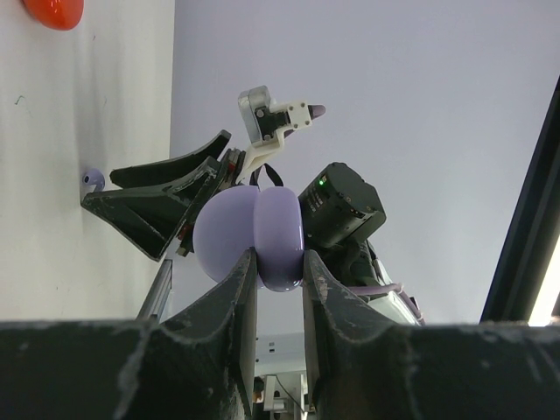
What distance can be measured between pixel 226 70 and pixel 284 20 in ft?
0.53

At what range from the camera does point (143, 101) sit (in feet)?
1.49

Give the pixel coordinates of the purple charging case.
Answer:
(252, 232)

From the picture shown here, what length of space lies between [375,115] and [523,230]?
6.542ft

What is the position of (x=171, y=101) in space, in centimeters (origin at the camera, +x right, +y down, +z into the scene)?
(-24.3, -22.8, 72.2)

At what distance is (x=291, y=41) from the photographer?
72.7 cm

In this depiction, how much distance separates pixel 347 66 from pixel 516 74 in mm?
434

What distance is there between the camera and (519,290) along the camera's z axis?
2281 mm

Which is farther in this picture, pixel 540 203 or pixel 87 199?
pixel 540 203

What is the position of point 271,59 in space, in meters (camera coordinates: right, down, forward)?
(-0.030, -0.321, 0.731)

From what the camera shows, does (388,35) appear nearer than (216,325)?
No

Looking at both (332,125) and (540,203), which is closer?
(332,125)

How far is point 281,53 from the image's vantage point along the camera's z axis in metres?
0.73

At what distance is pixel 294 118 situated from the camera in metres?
0.27

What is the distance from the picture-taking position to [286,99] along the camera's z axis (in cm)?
75.9

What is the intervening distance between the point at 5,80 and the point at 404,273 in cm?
93.5

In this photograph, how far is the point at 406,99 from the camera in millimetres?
802

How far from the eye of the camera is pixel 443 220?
914 millimetres
